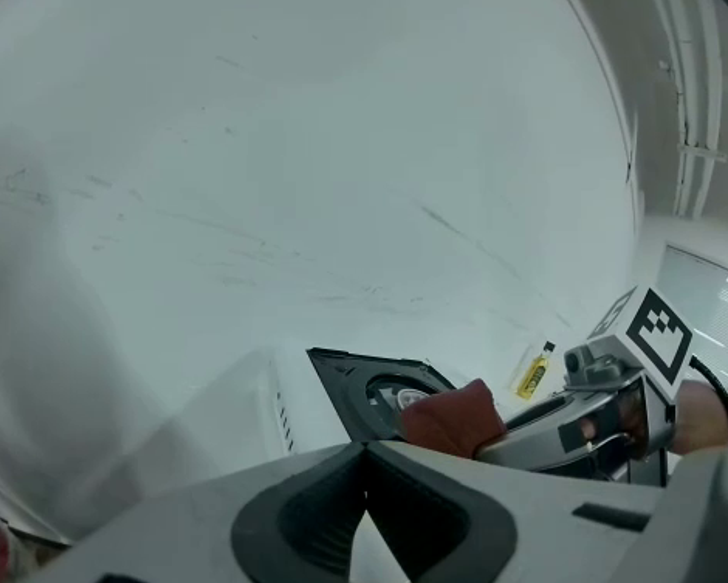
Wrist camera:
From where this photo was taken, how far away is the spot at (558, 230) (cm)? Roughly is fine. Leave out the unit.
56
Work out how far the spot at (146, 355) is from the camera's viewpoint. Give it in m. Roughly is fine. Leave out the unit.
0.22
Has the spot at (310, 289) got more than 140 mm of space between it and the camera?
Yes
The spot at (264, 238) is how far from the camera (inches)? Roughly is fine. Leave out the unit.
10
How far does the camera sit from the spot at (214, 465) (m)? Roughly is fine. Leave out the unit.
0.29
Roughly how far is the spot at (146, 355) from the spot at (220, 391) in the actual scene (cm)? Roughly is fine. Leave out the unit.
11
